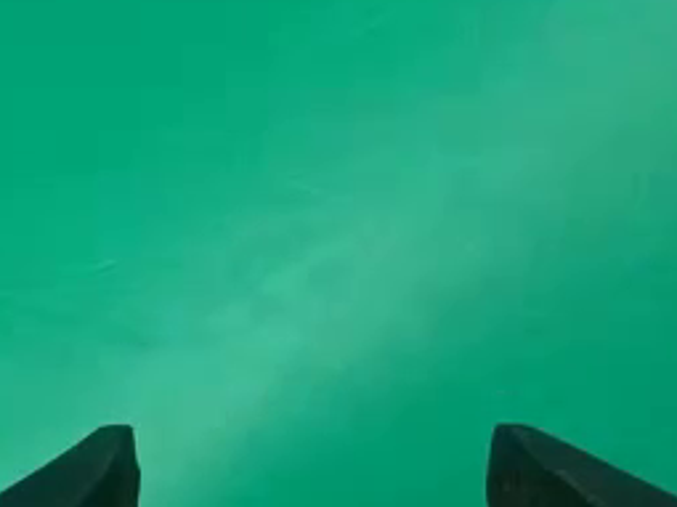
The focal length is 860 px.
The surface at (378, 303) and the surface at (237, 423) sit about 4.8 centimetres from each other.
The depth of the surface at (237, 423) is 22.1 centimetres.
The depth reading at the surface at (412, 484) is 21.8 centimetres.
